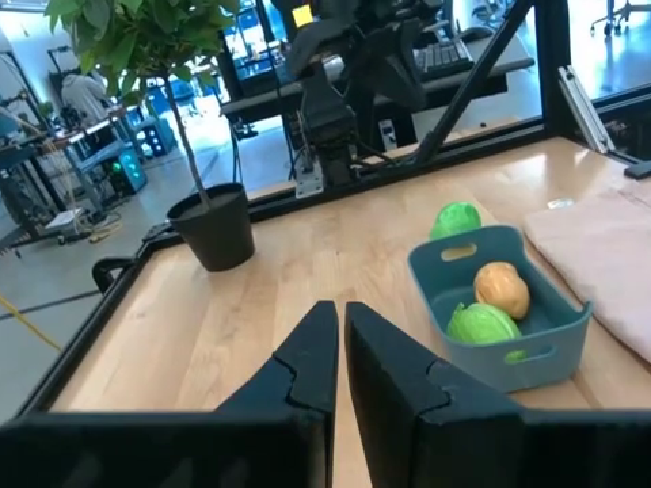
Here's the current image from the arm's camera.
Input: What distance is point (102, 376) from the camera at?
Output: 19.3 in
Input: I'd like the distance from the camera to point (56, 60).
Output: 191.2 in
Input: Point (567, 254) vs point (406, 110), which is nearer the lens?
Output: point (567, 254)
Input: What is the depth value of point (488, 161)?
Output: 28.5 in
